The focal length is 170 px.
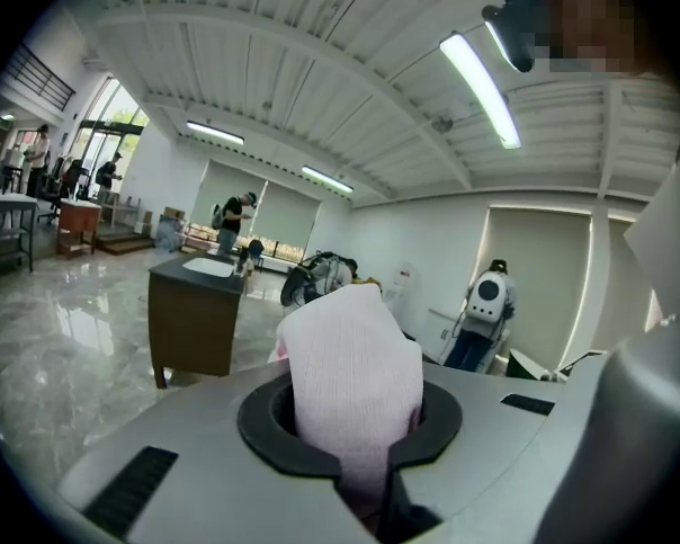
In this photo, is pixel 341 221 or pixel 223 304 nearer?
pixel 223 304

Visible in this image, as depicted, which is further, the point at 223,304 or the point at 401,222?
the point at 401,222

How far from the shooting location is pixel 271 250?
444.4cm

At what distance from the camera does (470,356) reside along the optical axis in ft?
4.428

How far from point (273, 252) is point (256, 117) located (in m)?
3.169

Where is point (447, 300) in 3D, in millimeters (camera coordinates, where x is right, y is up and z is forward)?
(1725, -461, 2467)

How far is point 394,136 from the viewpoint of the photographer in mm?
1961

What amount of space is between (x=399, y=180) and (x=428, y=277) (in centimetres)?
204.9

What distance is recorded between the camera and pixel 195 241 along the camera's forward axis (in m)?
3.575

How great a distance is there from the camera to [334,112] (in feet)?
5.839

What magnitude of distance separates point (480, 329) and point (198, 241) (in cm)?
556.8

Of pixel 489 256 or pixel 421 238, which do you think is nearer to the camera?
pixel 489 256

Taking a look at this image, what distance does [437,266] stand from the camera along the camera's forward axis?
272.6cm

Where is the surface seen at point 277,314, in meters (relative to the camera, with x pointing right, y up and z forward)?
(-0.886, -0.611, 2.321)

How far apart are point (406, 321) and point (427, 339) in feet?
3.071

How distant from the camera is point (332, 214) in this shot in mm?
4809

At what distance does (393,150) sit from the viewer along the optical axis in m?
2.258
